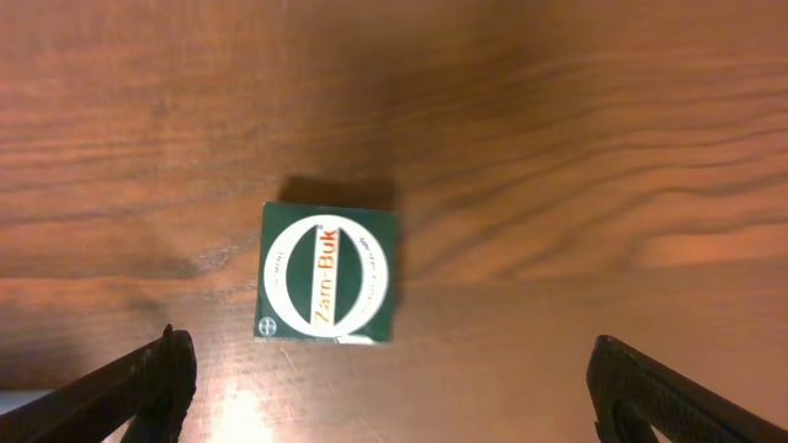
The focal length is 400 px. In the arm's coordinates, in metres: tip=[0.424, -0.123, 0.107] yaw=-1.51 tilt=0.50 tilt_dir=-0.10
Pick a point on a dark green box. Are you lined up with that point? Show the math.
Dark green box: pixel (326, 282)
Spot straight below the gripper: (373, 308)
Offset right in the image ≈ -0.021 m
Offset up in the image ≈ 0.012 m
Image right, in the arm's axes = (cos(yaw), sin(yaw)) = (cos(-1.51), sin(-1.51)) = (0.061, -0.998)
Image up, in the arm's axes = (-sin(yaw), cos(yaw)) = (0.998, 0.061)
Move = offset right · image right + offset up · image up = -0.021 · (0.061, -0.998) + 0.012 · (0.998, 0.061) = (0.011, 0.022) m
New position = tip + move = (0.424, -0.123) + (0.011, 0.022) = (0.435, -0.101) m
Length of the move = √(0.011² + 0.022²) = 0.025 m
Lined up (within 0.02 m)? 0.025 ≥ 0.02, so no
